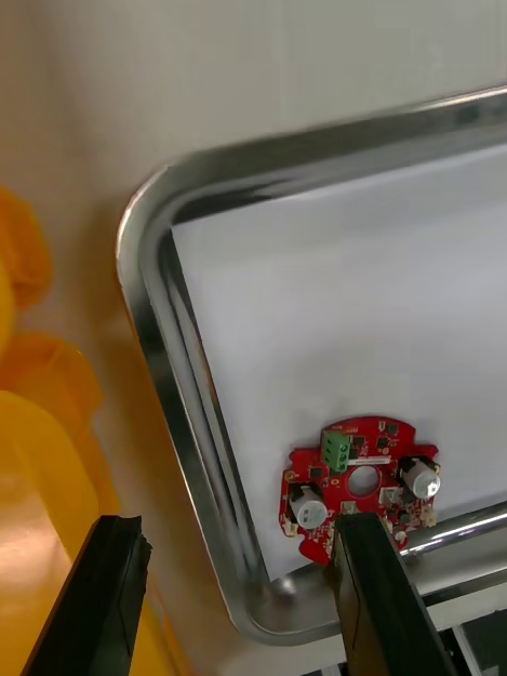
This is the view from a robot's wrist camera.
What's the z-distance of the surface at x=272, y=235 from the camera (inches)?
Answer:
about 7.2 in
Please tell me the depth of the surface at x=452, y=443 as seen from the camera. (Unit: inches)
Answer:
about 9.6 in
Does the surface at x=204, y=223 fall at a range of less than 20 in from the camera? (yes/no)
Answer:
yes
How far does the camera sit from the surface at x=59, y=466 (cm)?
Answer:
about 13.2 cm
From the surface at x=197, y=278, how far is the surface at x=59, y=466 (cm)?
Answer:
about 9.1 cm
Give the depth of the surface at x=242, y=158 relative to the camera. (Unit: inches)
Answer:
about 5.7 in
